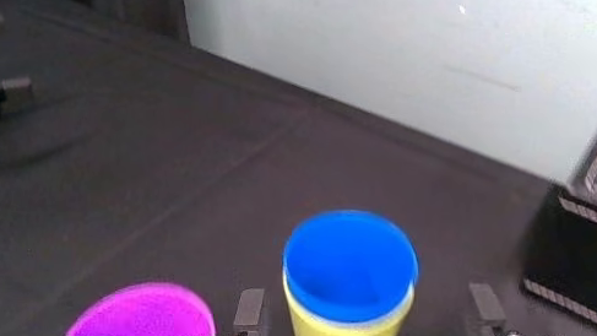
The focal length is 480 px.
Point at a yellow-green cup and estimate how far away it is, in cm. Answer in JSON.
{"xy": [351, 263], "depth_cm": 25.8}
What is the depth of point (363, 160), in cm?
45.4
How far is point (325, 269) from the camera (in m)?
0.256
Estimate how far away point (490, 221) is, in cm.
39.5
